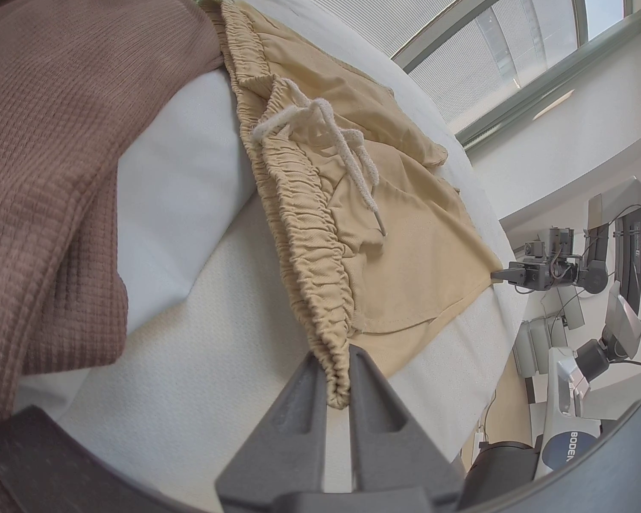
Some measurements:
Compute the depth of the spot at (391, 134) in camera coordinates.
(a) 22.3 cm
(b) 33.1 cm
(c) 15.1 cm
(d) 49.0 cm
a
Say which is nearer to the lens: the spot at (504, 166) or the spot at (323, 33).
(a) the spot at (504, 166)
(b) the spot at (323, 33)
b
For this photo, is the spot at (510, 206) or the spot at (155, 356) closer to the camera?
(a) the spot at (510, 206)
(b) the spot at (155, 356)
b
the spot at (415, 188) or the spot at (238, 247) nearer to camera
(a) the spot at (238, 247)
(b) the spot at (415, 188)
a
